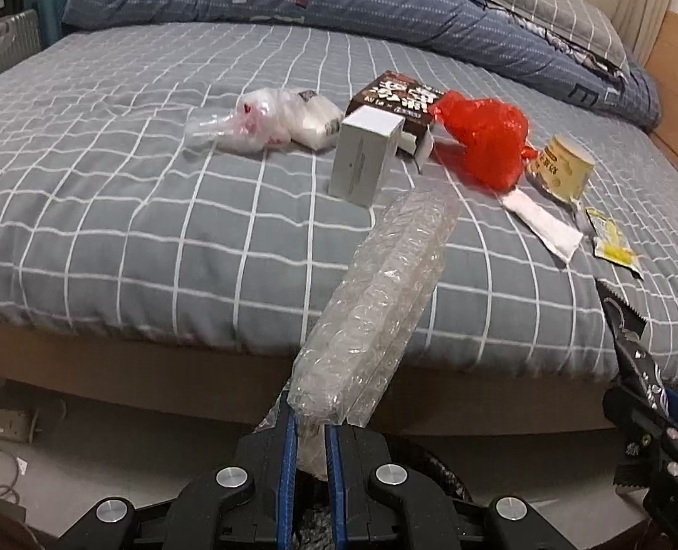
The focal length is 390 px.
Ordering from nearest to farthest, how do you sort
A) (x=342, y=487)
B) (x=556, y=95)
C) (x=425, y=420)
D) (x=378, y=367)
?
(x=342, y=487) → (x=378, y=367) → (x=425, y=420) → (x=556, y=95)

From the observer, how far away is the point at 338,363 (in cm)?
11.3

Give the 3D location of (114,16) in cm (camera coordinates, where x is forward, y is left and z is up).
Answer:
(76.9, 60.0, 75.5)

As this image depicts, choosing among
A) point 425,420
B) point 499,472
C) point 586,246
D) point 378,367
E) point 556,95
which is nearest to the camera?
point 378,367

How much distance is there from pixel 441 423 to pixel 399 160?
318mm

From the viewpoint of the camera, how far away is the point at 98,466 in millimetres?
559

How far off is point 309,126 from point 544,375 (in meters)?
0.338

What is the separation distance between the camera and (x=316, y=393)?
0.106m

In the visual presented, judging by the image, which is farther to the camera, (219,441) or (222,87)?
(219,441)

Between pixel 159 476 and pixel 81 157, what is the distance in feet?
1.851

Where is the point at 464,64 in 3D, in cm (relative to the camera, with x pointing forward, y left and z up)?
(95.2, -36.7, 61.0)

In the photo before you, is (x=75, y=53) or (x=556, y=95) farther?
(x=556, y=95)

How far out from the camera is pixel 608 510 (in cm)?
64.7

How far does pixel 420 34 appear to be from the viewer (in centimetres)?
91.2

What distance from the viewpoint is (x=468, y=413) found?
0.427 m

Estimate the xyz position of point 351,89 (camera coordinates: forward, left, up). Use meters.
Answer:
(0.564, -0.024, 0.296)

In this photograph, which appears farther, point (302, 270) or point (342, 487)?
point (302, 270)

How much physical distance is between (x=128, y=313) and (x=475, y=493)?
2.387 ft

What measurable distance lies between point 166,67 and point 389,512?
69.7cm

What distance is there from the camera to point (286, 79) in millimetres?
549

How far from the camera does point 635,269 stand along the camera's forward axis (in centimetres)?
36.1

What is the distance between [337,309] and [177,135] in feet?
1.075

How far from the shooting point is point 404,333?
13.8 cm
